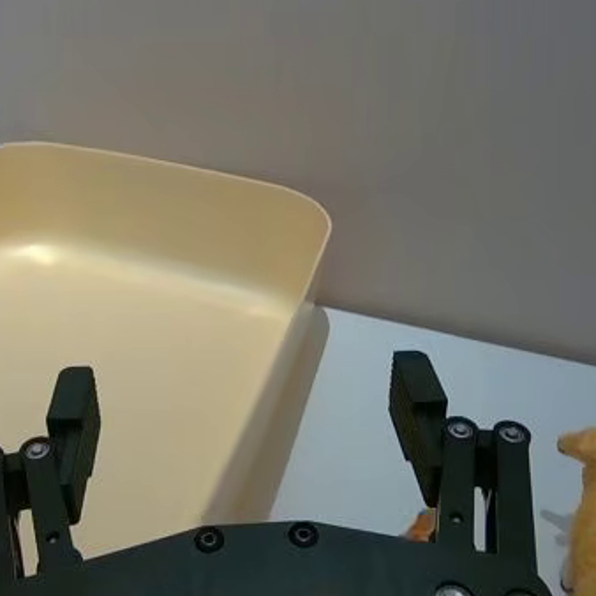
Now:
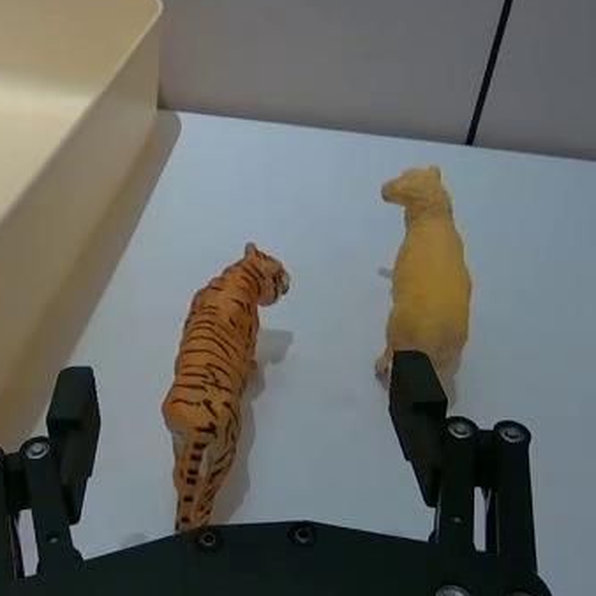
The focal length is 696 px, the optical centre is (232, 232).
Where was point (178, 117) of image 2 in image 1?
[326, 313]
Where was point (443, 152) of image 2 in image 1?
[591, 375]
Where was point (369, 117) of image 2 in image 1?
[514, 330]
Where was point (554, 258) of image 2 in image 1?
out of view
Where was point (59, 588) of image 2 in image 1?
on the gripper
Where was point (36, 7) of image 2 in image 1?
[206, 204]
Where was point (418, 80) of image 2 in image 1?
[568, 301]
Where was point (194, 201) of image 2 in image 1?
[349, 412]
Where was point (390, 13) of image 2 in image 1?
[545, 239]
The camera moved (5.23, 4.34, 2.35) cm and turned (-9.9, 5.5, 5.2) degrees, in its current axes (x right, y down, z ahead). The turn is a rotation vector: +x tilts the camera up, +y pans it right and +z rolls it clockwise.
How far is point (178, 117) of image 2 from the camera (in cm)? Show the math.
Match in image 1: (326, 313)
Lens distortion: small
Without the rotation = (326, 313) rotated by (9.9, -5.5, -5.2) degrees = (260, 187)
Shift in x = 260 - 178 = 82 px
Pixels from centre = 260 - 232 = 28 px
Depth = (focal length * move right - pixels from centre * move ahead) / shift = (696 * 5.23 - 28 * 2.35) / 82 = (3640.08 - 65.8) / 82 = 3574.28 / 82 = 43.6 cm
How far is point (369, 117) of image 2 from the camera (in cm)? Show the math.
Match in image 1: (514, 330)
Lens distortion: small
Without the rotation = (514, 330) rotated by (9.9, -5.5, -5.2) degrees = (439, 186)
Shift in x = 439 - 369 = 70 px
Pixels from centre = 439 - 232 = 207 px
Depth = (focal length * move right - pixels from centre * move ahead) / shift = (696 * 5.23 - 207 * 2.35) / 70 = (3640.08 - 486.45) / 70 = 3153.63 / 70 = 45.1 cm
